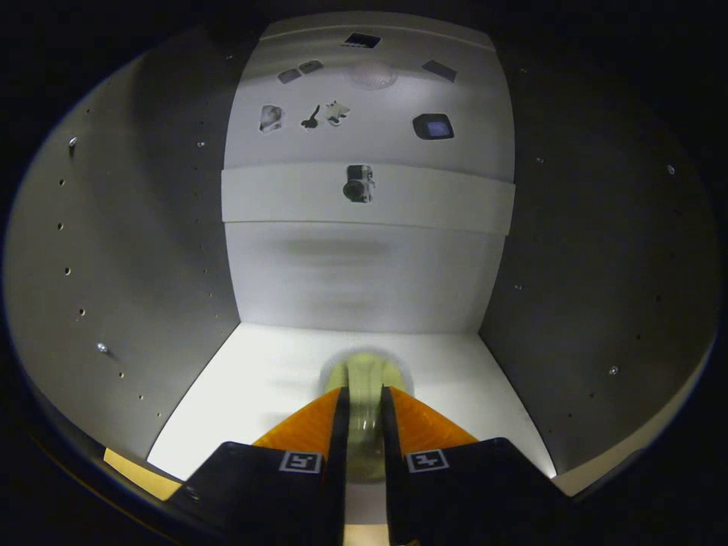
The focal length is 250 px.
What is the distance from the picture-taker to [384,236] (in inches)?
10.28

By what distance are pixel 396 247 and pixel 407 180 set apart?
84 millimetres

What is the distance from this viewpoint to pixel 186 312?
0.642 feet

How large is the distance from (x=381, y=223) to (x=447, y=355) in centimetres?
18.7

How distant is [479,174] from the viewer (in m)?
0.23

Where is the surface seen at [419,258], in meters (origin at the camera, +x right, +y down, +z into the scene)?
(0.062, -0.018, 0.270)

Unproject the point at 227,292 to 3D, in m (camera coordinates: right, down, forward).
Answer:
(-0.172, 0.026, 0.279)

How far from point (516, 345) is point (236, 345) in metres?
0.32

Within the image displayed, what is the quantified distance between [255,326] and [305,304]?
85mm

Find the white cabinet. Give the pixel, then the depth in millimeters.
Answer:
(361,273), 280 millimeters

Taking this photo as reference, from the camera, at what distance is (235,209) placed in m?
0.25

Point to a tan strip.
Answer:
(133, 472)

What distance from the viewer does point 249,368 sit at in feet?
0.73

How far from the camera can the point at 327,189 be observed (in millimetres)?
243

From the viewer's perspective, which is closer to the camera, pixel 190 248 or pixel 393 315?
pixel 190 248

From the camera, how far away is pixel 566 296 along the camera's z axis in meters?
0.15

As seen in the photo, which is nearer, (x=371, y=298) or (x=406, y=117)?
(x=406, y=117)

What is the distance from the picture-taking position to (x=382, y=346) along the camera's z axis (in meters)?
0.28
